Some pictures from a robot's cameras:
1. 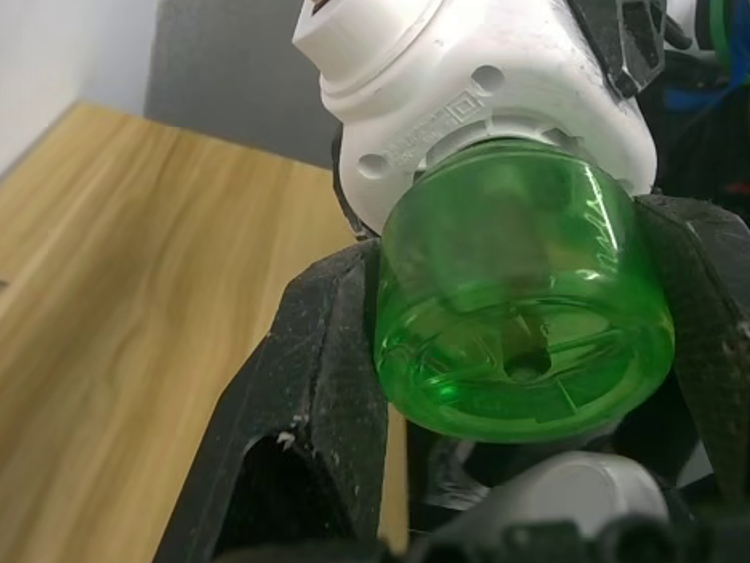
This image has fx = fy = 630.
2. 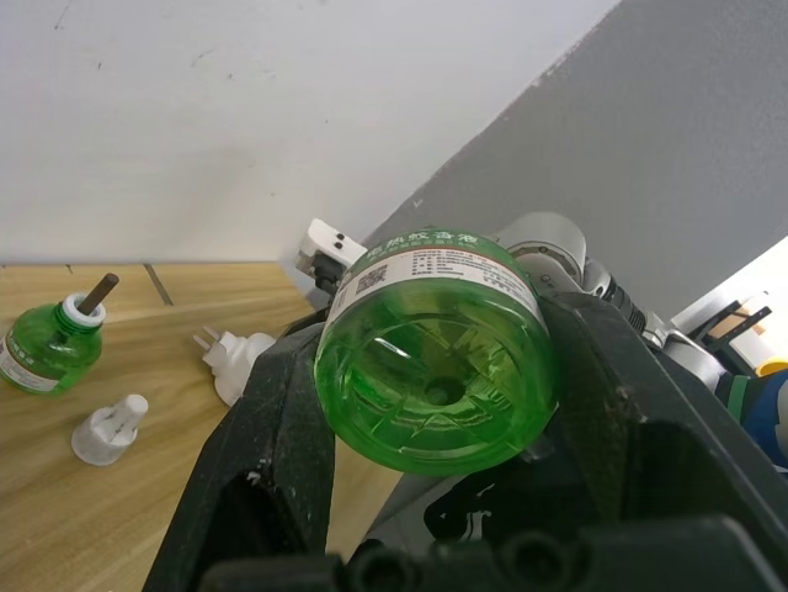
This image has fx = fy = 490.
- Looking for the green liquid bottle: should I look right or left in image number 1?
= right
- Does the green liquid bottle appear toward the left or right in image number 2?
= left
